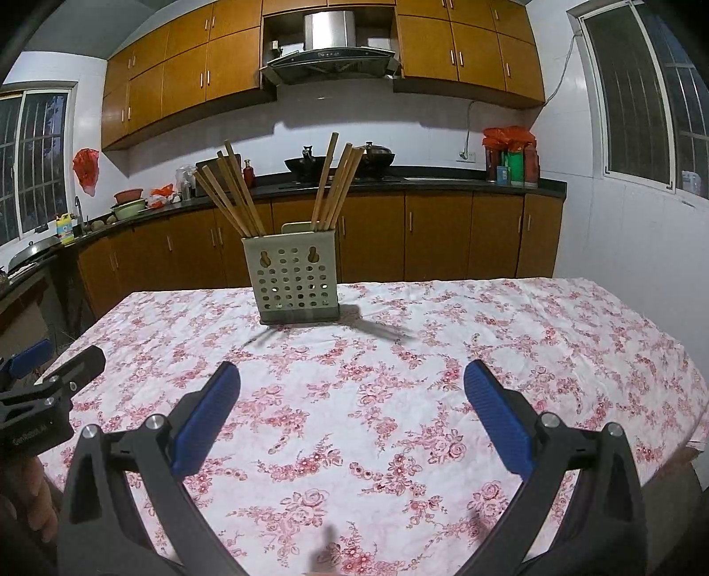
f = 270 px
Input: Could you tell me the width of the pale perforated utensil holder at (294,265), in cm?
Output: 13.3 centimetres
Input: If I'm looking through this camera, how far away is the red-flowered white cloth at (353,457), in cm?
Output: 21.2 centimetres
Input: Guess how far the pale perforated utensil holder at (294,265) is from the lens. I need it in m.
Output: 0.386 metres
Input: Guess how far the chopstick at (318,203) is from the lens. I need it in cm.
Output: 33.8 centimetres
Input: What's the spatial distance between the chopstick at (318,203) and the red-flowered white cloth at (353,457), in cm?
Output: 29.4 centimetres
